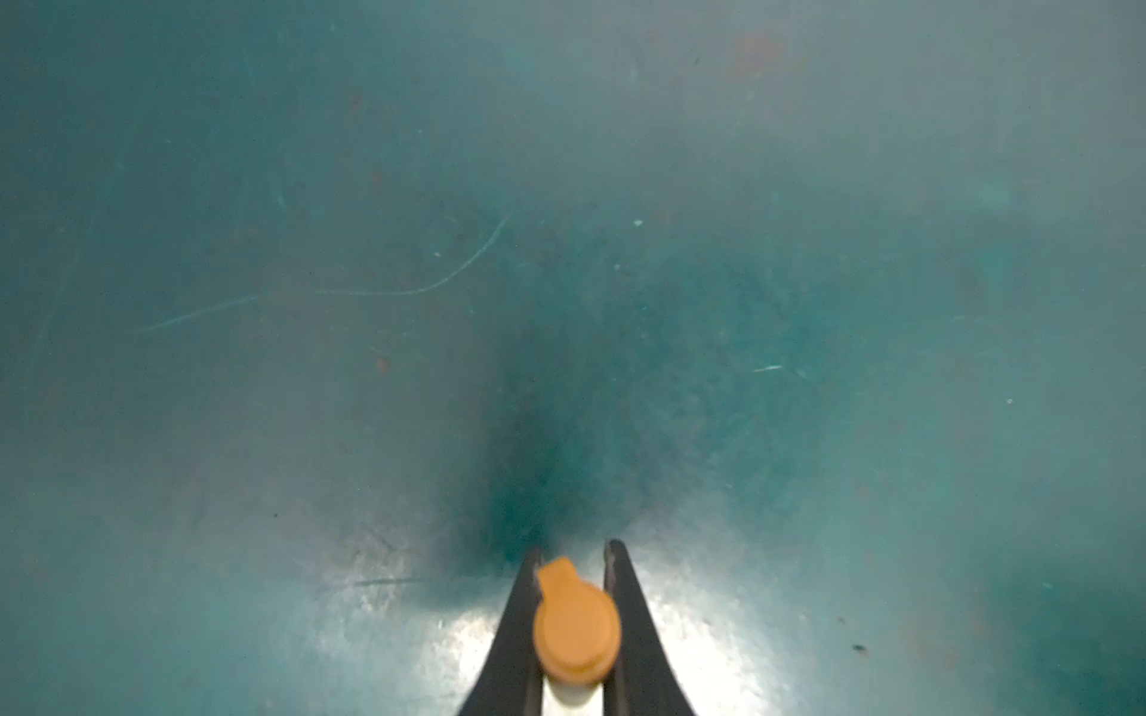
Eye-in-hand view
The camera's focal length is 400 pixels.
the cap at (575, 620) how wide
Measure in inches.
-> 0.6in
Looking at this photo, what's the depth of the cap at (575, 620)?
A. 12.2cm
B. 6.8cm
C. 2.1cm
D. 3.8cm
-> B
